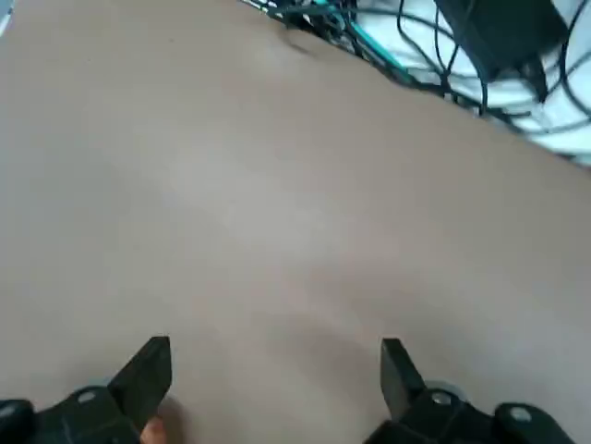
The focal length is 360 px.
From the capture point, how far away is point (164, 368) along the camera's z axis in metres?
0.14

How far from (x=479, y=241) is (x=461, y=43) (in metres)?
0.22

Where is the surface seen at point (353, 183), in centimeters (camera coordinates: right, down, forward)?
(6.3, -4.9, 40.5)

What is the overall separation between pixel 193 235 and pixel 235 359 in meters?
0.15

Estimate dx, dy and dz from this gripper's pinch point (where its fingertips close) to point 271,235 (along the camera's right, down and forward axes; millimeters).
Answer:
(-20, -41, 255)

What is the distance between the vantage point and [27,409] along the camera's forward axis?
0.09 metres

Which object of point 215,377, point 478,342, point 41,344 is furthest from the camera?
point 41,344

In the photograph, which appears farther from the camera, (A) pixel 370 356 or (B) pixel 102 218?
(B) pixel 102 218

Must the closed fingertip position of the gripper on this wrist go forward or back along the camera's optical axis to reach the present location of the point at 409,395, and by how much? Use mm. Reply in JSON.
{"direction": "back", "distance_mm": 52}

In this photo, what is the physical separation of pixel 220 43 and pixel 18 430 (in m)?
0.45

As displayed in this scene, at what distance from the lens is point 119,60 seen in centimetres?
45.6

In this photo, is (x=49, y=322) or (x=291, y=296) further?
(x=49, y=322)

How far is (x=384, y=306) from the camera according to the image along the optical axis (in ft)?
1.27

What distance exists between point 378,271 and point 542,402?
209 mm

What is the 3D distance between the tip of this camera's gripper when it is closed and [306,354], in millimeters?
255

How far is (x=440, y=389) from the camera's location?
9.7 cm

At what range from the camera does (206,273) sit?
1.364 ft

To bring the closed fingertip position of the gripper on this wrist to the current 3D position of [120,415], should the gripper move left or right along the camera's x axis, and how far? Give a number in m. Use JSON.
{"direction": "left", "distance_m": 0.033}

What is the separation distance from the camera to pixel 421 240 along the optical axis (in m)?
0.39

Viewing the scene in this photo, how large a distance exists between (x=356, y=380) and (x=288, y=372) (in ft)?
0.24

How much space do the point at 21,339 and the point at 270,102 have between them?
42.0 cm

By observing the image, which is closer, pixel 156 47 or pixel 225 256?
pixel 225 256

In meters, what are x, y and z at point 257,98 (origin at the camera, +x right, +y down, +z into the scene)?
(-0.048, -0.154, 0.429)

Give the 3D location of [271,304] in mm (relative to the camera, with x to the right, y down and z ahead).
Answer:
(-29, 87, 404)

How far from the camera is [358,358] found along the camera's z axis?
1.270ft

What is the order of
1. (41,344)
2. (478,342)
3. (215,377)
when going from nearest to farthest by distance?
1. (478,342)
2. (215,377)
3. (41,344)

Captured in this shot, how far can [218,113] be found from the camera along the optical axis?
432 mm
